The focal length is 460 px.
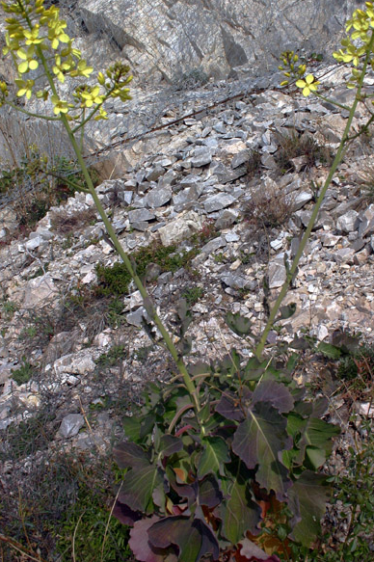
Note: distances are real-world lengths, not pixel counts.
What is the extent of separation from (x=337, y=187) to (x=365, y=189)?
354 millimetres

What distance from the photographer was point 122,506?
174 cm

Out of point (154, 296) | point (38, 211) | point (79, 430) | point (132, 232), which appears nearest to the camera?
point (79, 430)

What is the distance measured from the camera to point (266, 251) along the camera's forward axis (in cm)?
370

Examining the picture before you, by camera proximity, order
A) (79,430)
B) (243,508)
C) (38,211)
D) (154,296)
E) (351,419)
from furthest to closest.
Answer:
1. (38,211)
2. (154,296)
3. (79,430)
4. (351,419)
5. (243,508)

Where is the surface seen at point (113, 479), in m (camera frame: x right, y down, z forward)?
(-0.35, 0.94, 2.28)

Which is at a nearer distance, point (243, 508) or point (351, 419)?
point (243, 508)

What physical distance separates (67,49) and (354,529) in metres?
1.98

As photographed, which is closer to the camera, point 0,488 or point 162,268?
point 0,488

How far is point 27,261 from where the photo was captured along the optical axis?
5021mm

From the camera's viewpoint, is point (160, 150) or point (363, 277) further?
point (160, 150)

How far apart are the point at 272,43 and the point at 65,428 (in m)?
6.50

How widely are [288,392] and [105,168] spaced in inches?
200

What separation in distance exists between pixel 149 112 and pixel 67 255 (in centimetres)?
301

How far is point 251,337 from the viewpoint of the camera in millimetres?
3056

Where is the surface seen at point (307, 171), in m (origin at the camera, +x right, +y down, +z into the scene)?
(1.14, -1.05, 4.29)

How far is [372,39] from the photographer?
1502 mm

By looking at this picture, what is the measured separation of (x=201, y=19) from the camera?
24.2 ft

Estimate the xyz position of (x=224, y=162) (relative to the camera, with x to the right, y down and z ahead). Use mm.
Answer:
(409, -1304, 4980)

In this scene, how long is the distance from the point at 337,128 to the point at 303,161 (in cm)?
63

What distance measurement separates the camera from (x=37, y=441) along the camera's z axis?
282cm

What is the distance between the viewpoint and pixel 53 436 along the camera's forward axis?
2861 millimetres

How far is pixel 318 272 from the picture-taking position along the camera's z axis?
3320 millimetres
